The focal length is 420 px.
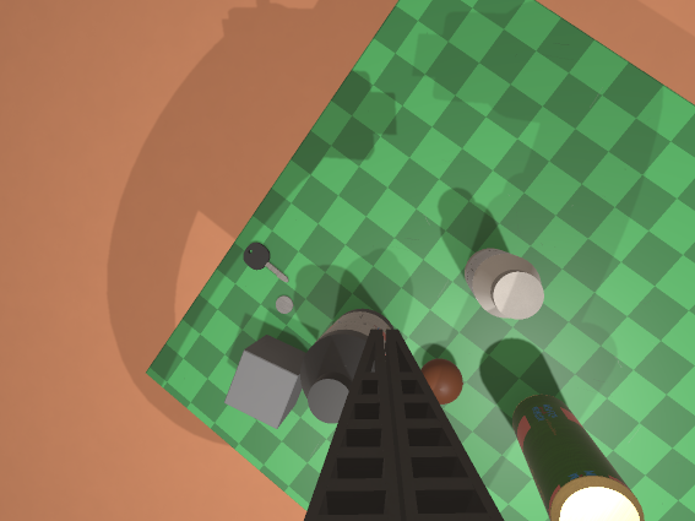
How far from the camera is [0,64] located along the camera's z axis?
1262 mm

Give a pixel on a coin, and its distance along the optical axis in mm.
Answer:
(284,304), 420 mm

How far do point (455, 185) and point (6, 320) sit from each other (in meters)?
1.530

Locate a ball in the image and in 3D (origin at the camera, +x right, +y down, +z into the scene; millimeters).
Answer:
[443,379], at (83, 102, 359)

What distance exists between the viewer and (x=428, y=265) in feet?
1.283

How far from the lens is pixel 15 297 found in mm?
1321

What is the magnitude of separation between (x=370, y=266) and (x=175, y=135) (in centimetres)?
98.4

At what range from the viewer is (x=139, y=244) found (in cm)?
122.2

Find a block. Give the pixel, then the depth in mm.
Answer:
(266, 380), 373 mm

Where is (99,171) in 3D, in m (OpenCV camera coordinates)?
(-0.720, -0.261, 1.227)

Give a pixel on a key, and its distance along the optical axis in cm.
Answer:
(261,259), 41.9 cm

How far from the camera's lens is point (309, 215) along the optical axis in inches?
16.12

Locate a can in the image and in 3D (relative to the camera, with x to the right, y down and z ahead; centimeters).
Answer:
(575, 478), at (14.1, 13.5, 25.7)

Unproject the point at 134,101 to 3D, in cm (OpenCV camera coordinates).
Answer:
(-60.3, -45.1, 118.7)

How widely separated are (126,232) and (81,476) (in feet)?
2.575

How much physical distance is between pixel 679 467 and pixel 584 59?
36.5 centimetres

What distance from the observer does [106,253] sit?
1.245 meters

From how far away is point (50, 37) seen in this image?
4.008 ft

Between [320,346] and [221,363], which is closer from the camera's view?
[320,346]

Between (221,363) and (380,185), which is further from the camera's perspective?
(221,363)

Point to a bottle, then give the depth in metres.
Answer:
(506,287), 0.259 metres

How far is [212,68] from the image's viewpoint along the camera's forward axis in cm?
113.3

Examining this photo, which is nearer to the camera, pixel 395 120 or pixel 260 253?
pixel 395 120
